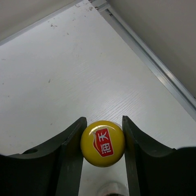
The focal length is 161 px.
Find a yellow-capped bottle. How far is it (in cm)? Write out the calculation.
Pixel: (102, 143)
Edges: (102, 120), (102, 167)
Apparent size = 167 − 120 = 47 px
True size ≈ 3.0 cm
Depth = focal length × true size ÷ apparent size = 161 × 3.0 ÷ 47 = 10.3 cm
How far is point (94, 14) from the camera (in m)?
0.390
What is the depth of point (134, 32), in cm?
38.6
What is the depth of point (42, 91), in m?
0.327
